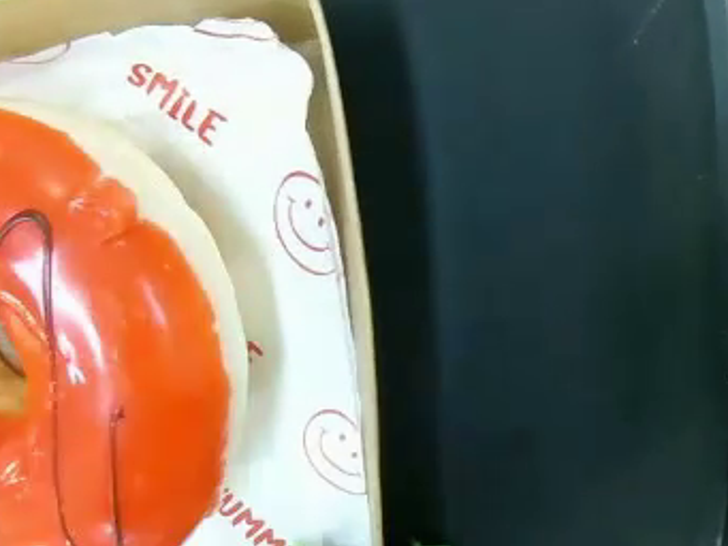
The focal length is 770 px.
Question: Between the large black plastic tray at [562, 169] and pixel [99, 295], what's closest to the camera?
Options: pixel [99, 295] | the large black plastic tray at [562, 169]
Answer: pixel [99, 295]

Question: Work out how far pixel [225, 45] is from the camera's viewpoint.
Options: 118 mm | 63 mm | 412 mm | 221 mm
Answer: 118 mm

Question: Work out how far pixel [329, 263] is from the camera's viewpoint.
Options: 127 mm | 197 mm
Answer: 127 mm

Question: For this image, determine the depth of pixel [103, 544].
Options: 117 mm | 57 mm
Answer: 117 mm

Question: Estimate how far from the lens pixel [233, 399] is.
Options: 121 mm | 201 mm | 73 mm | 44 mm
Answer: 121 mm

